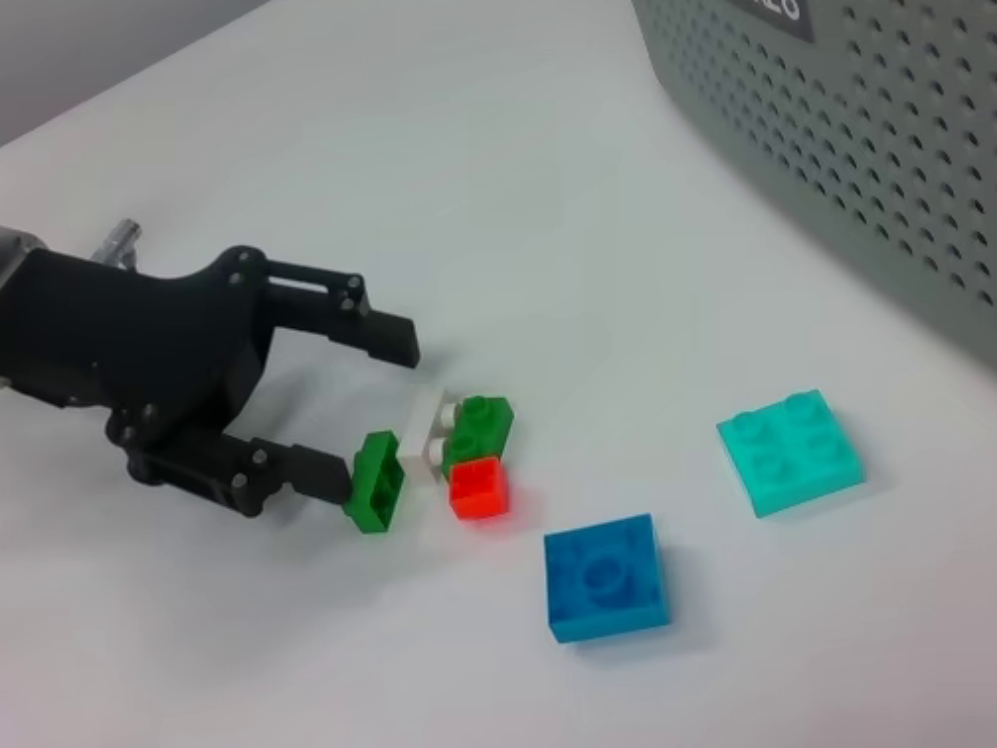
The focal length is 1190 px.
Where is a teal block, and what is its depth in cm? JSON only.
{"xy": [792, 452], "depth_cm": 34.6}
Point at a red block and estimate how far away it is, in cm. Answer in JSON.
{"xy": [479, 485], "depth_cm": 37.9}
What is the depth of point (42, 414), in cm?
52.2
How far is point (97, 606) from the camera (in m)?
0.42
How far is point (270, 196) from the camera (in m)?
0.59
